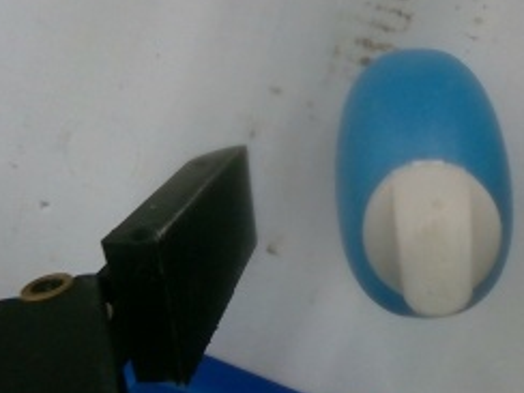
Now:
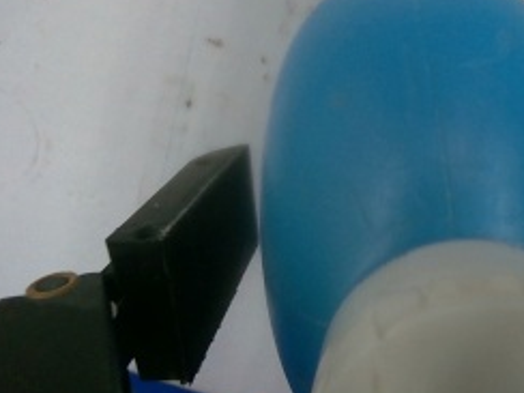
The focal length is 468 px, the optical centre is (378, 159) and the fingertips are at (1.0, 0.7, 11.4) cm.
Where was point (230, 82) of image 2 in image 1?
[284, 119]
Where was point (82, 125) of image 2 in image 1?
[173, 147]
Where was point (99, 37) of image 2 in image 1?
[193, 84]
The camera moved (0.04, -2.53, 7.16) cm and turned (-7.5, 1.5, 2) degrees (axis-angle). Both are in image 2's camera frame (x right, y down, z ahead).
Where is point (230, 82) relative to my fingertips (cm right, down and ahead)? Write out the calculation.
In image 1: (284, 119)
Lens distortion: small
Corrected for the turn = (284, 119) rotated by (7.5, -1.5, -2) degrees = (267, 59)
Shift in x = 267 - 230 = 37 px
Pixels from centre = 267 - 378 = -111 px
Depth = (focal length · move right - pixels from centre · move ahead) / shift = (468 · 0.04 - (-111) · 7.16) / 37 = (18.72 - (-794.76)) / 37 = 813.48 / 37 = 22.0 cm
Right of the camera = (x - centre x) · depth / focal length = (230 - 378) · 22.0 / 468 = -7.0 cm
Down from the camera = (y - centre y) · depth / focal length = (82 - 159) · 22.0 / 468 = -3.6 cm
Offset = (right, down, depth) - fingertips = (-7.0, -3.6, 22.0) - (1.0, 0.7, 11.4) = (-8.0, -4.3, 10.6) cm
If I closed now, would that point be between the fingertips? no
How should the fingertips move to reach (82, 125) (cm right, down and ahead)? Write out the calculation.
In image 1: (173, 147)
Lens distortion: small
Corrected for the turn = (173, 147) rotated by (7.5, -1.5, -2) degrees = (154, 92)
Shift in x = 154 - 82 = 72 px
Pixels from centre = 154 - 378 = -224 px
Depth = (focal length · move right - pixels from centre · move ahead) / shift = (468 · 0.04 - (-224) · 7.16) / 72 = (18.72 - (-1603.84)) / 72 = 1622.56 / 72 = 22.5 cm
Right of the camera ≈ -14.4 cm
Down from the camera ≈ -1.6 cm
Offset = (right, down, depth) - fingertips = (-14.4, -1.6, 22.5) - (1.0, 0.7, 11.4) = (-15.4, -2.3, 11.1) cm
If I closed now, would that point be between the fingertips? no
